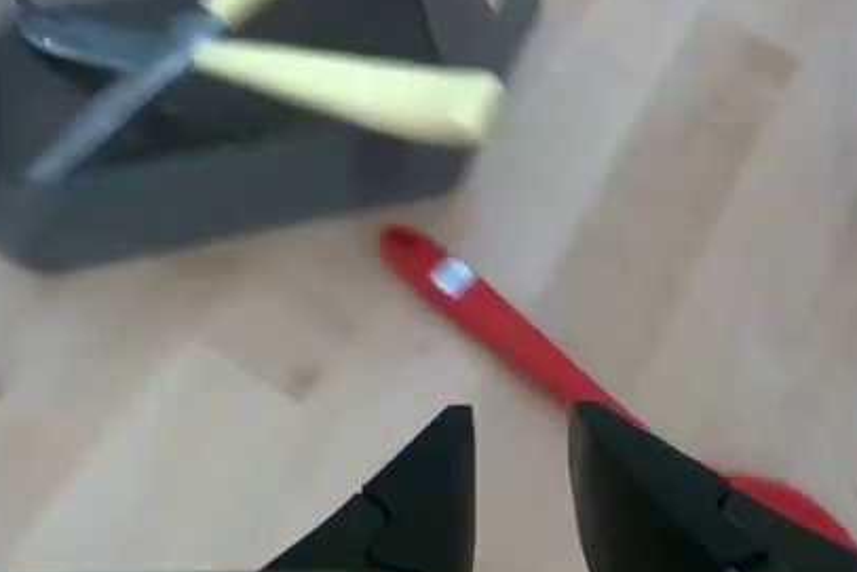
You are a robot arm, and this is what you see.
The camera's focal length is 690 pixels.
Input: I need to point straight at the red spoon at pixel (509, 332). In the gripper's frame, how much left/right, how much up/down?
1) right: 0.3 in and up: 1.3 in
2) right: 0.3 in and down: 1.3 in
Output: 2
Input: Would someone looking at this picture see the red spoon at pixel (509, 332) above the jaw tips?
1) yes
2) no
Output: 1
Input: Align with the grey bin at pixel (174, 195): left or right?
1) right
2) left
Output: 2
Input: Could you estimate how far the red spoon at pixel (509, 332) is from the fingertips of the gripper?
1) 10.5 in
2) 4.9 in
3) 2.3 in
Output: 2
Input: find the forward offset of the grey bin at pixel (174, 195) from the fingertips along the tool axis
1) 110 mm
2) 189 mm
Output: 1
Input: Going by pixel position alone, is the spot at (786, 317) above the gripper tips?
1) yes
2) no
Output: 1
